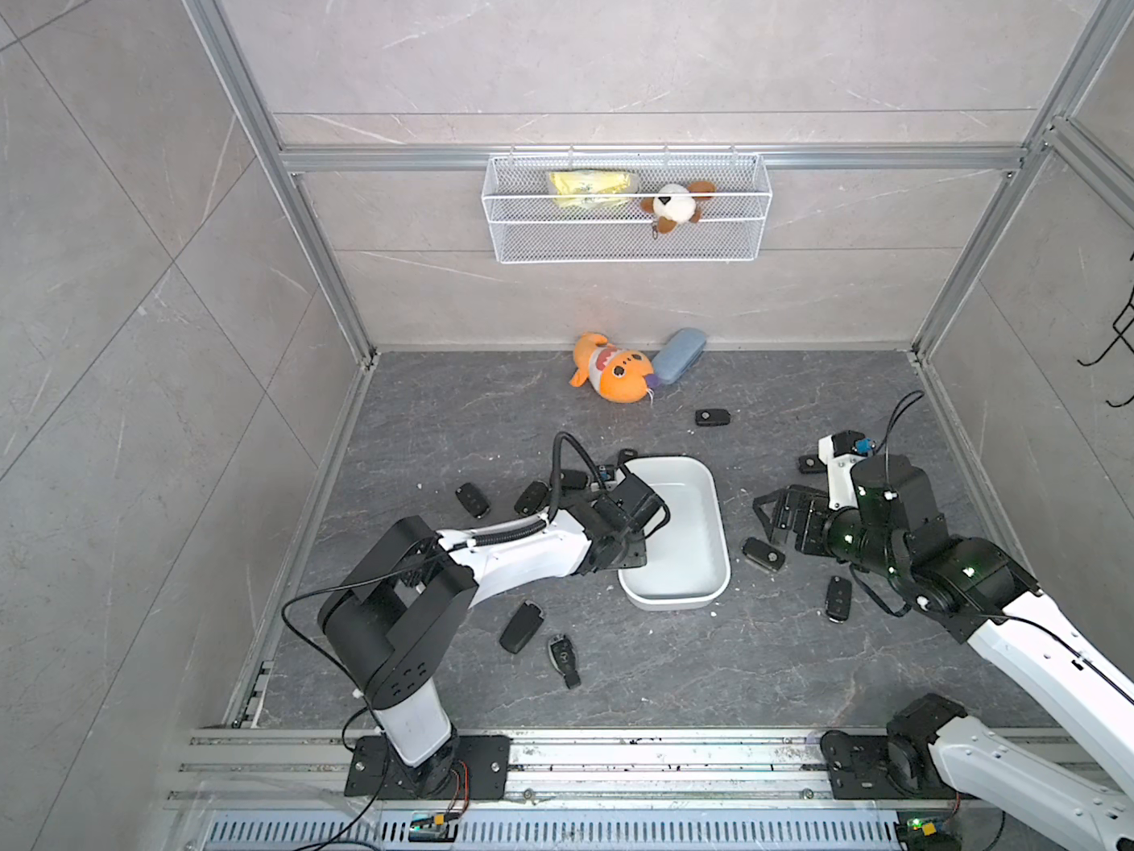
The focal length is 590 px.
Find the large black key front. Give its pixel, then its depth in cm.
(523, 624), 86.6 cm
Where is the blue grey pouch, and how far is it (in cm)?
(682, 350), 119.7 cm
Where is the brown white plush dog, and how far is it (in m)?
(674, 203), 0.872 m
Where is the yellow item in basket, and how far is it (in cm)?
(569, 188), 85.6 cm
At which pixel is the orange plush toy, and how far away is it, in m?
(615, 374), 1.074 m
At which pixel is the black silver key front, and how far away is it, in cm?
(562, 656), 83.1 cm
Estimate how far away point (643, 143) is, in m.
0.937
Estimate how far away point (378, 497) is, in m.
1.012
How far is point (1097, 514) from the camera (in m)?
0.844
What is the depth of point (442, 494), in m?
1.010
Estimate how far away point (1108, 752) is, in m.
0.436
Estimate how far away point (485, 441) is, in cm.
109.7
